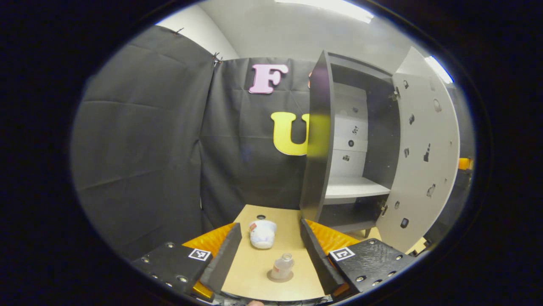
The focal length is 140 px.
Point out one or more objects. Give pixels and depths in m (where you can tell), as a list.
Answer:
- coaster (289, 276)
- table (254, 272)
- cabinet (356, 140): 0.722 m

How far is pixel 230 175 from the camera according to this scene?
981 mm

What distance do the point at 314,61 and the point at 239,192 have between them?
149.2cm

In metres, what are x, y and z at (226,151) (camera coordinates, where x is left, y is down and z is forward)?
(0.323, -0.031, 0.951)

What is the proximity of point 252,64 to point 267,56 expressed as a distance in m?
0.241

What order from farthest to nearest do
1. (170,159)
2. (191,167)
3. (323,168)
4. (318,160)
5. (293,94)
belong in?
1. (293,94)
2. (191,167)
3. (170,159)
4. (318,160)
5. (323,168)

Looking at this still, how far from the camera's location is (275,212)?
37.68 inches

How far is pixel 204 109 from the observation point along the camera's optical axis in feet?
3.033

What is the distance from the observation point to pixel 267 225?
23.92 inches

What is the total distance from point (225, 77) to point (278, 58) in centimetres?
52.4

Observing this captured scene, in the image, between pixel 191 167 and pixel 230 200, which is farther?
pixel 230 200

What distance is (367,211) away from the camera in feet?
2.011

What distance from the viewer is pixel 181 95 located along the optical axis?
2.169 ft

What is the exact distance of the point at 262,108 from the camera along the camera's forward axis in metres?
0.965

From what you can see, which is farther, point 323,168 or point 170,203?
point 170,203

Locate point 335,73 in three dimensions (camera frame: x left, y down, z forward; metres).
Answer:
(-0.346, -0.493, 0.533)

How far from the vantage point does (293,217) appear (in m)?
0.879

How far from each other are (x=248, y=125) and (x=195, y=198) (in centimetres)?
74.9
